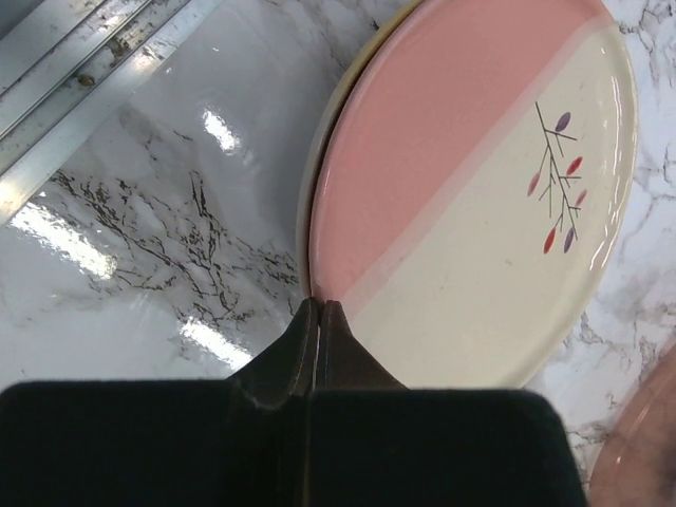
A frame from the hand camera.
point [270, 147] distance to camera (centimetres): 19
distance camera to point [476, 342] (centimetres): 23
lens-to-point [488, 174] distance (centimetres): 20
point [636, 350] camera distance (centimetres): 36
point [333, 49]/point [635, 111] closer to camera: point [333, 49]
straight-line distance point [270, 147] to point [635, 111] (centimetres): 21
